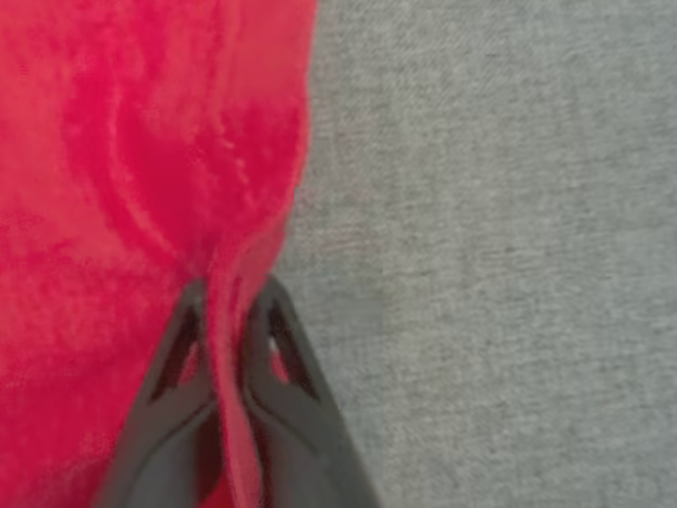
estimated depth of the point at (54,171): 10.8 cm
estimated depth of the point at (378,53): 12.8 cm
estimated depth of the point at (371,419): 12.2 cm
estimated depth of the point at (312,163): 12.3 cm
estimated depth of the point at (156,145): 11.0 cm
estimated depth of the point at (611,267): 13.5 cm
